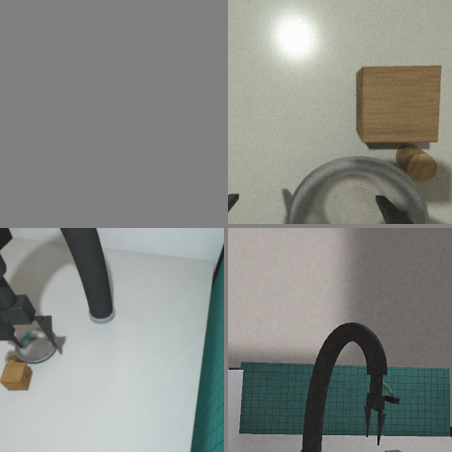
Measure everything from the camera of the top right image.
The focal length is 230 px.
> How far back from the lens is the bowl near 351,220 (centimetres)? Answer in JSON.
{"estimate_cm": 23.2}
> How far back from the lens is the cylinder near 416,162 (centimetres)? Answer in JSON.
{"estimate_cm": 19.3}
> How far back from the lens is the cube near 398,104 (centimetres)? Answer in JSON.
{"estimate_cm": 17.0}
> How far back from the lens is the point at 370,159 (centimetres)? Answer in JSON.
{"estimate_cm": 19.7}
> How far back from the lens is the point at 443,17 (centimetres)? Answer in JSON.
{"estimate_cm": 22.1}
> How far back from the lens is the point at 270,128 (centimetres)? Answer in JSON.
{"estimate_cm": 22.6}
